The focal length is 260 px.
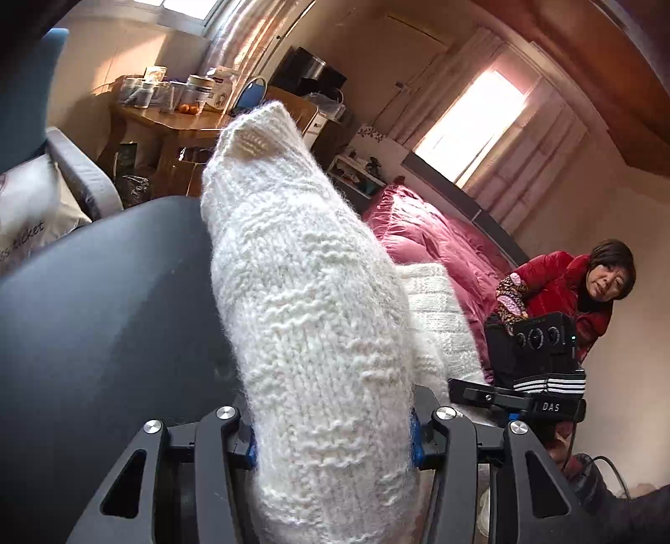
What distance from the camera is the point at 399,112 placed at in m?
2.073

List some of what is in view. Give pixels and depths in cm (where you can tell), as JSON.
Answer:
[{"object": "wooden table", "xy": [176, 125], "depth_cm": 59.4}, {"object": "red jacket", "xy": [562, 289]}, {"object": "thick cream knitted sweater", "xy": [310, 318], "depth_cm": 7.8}, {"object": "pink bedspread", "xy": [439, 247], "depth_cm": 113.8}, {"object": "black leather seat", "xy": [105, 318]}]

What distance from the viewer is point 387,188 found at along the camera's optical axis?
2.121m

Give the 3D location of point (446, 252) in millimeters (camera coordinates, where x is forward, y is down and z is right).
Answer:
(1119, -197, 523)

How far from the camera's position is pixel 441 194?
2.321m

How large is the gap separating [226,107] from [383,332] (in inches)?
56.43

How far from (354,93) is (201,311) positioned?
2.722m

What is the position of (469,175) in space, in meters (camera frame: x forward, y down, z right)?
(2.177, -1.213, 1.378)

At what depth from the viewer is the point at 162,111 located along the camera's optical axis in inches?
24.56

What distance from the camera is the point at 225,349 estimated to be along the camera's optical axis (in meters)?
0.267

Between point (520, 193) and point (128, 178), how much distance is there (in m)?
3.223

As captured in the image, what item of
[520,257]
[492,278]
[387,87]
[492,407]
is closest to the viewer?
[492,407]

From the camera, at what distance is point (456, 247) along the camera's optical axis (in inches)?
50.62

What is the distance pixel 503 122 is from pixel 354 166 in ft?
5.543

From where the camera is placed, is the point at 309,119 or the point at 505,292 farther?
the point at 309,119

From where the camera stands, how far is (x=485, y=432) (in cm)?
7.1

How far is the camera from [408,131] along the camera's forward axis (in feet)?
6.996

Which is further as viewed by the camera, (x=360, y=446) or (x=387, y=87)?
(x=387, y=87)
